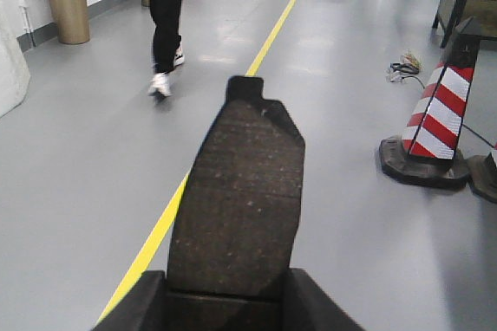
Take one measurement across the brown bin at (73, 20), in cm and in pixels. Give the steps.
Physical span ≈ 23.9 cm
Edge pixels: (56, 22), (87, 19)
Span in the image = √((87 − 56)² + (22 − 19)²) = 31 px
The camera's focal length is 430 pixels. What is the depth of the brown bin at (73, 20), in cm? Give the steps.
Depth = focal length × physical span ÷ span in the image = 430 × 23.9 ÷ 31 = 331.5 cm
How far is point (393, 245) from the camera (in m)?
1.614
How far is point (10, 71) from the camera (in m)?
2.405
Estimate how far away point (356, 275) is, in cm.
148.8
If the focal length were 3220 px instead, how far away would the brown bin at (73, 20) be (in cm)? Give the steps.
Depth = focal length × physical span ÷ span in the image = 3220 × 23.9 ÷ 31 = 2482.5 cm
